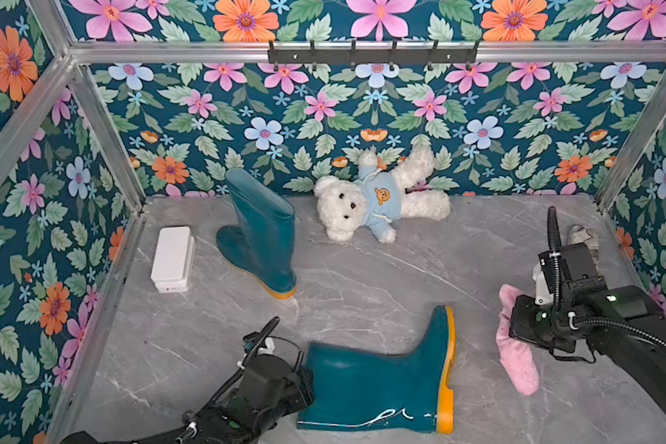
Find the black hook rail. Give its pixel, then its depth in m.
(312, 55), 0.936 m
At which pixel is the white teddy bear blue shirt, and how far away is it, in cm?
(380, 195), 112.3 cm
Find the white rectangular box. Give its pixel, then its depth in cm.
(173, 260), 104.9 cm
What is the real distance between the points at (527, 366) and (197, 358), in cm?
61.1
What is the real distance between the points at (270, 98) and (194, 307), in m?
0.474
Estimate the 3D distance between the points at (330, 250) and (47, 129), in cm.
60.9
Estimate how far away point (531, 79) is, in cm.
101.4
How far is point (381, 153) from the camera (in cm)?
116.8
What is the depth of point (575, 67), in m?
0.998
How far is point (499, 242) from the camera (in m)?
1.146
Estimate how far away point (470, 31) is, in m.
0.937
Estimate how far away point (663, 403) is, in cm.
50.7
